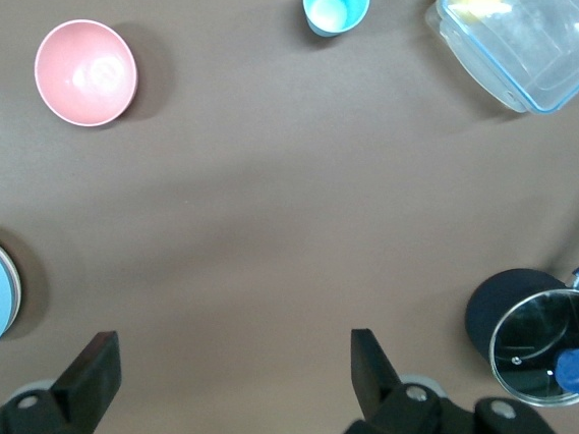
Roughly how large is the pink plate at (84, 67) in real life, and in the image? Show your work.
Physical size ≈ 13.6 cm
Opposite edges: (50, 108), (120, 37)
Size in the image = sqrt((120 - 50)^2 + (108 - 37)^2) = 100 px
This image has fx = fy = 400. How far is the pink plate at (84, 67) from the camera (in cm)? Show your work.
Distance from the camera = focal length * physical size / size in the image = 400 * 13.6 / 100 = 54.4 cm
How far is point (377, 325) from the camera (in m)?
0.613
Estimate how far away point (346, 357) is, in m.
0.625
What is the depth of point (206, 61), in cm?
55.7
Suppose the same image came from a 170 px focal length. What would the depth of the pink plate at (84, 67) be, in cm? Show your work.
Distance from the camera = focal length * physical size / size in the image = 170 * 13.6 / 100 = 23.1 cm
